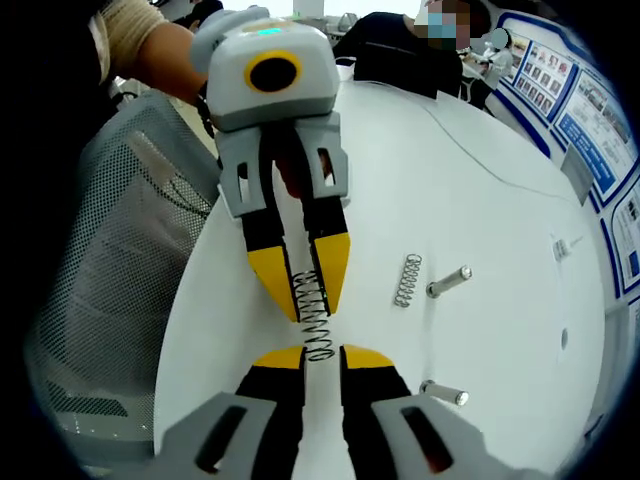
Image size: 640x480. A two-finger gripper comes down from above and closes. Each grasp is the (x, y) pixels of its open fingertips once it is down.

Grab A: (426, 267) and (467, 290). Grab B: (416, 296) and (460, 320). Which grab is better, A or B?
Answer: A

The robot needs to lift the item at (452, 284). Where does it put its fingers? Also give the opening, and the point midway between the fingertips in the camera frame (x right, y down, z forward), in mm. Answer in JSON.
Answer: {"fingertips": [[438, 265], [456, 300]], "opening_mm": 37, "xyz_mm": [111, 32, 164]}

